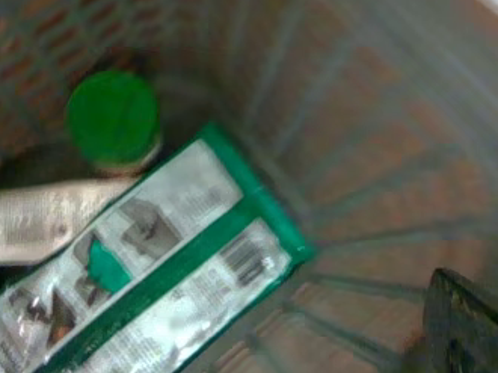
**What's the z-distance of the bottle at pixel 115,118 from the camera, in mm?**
About 364 mm.

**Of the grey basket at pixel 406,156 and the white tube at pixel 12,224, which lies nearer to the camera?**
The grey basket is the nearer one.

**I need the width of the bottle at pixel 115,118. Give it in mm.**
Probably around 69 mm.

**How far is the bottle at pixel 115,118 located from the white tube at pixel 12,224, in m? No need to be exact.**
I get 0.11 m.

